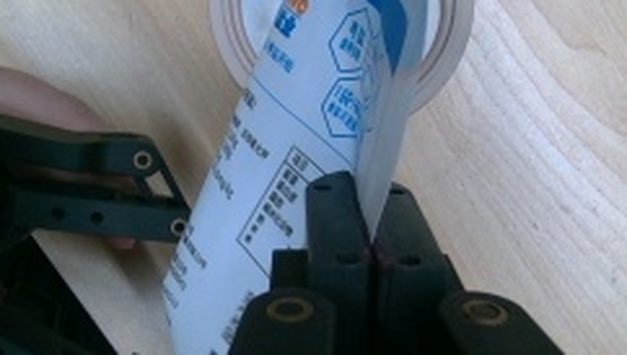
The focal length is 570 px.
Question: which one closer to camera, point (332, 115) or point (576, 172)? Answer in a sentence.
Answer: Point (332, 115) is nearer.

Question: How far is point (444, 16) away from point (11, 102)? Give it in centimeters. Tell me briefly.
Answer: About 14.0 centimetres apart.

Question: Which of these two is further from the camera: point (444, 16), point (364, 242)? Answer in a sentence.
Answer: I think point (444, 16).

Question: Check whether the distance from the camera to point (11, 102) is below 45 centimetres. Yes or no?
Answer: Yes

